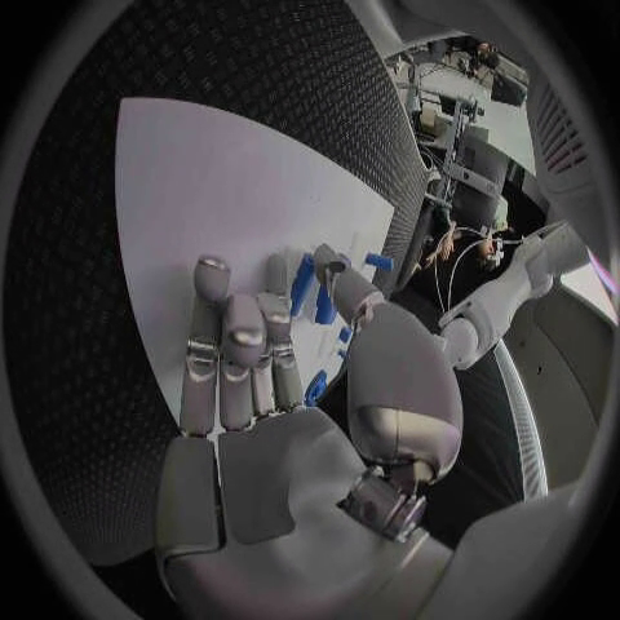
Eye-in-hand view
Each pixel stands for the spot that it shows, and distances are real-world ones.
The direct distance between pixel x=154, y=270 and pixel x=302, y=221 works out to 11.3 cm.
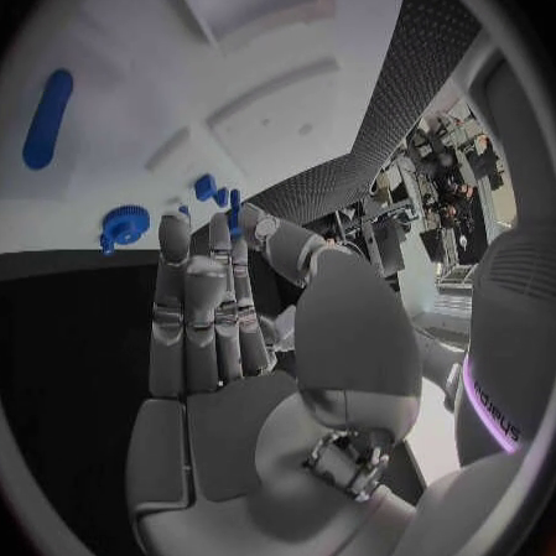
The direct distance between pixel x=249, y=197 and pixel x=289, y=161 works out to 9.1 cm.
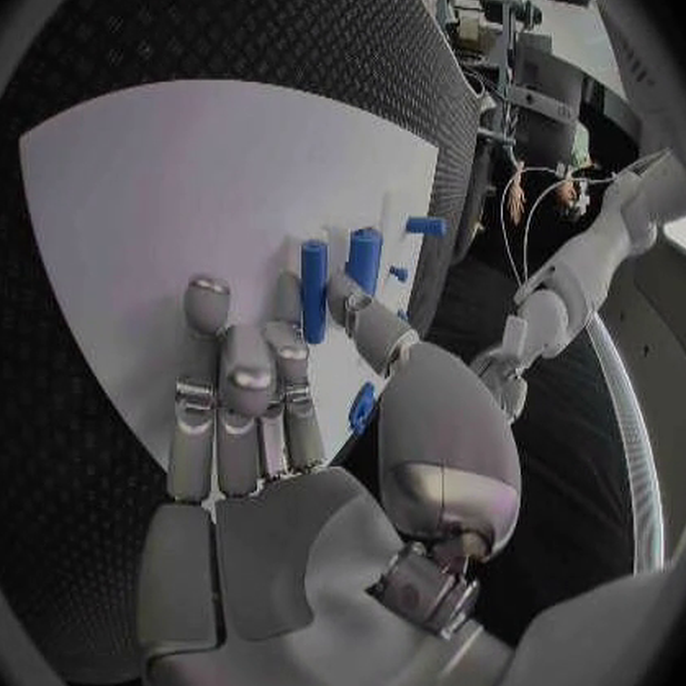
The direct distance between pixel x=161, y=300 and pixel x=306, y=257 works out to 7.7 cm.
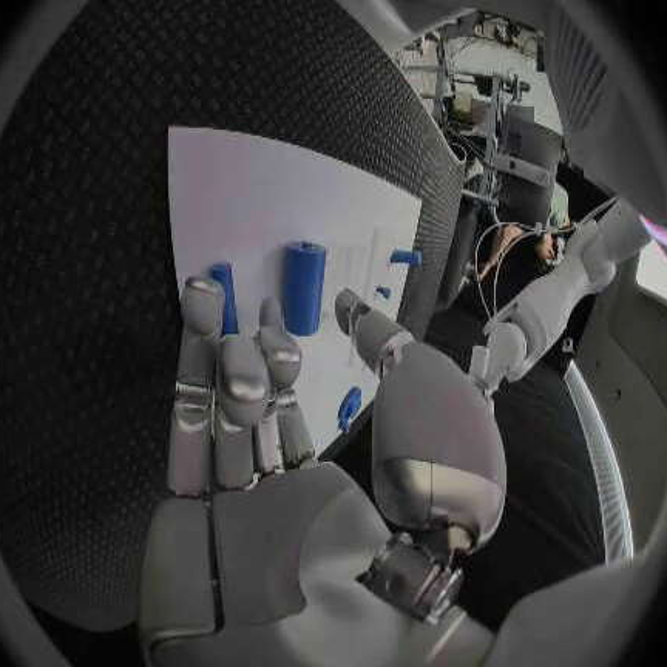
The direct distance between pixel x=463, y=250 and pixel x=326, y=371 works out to 140.7 cm.
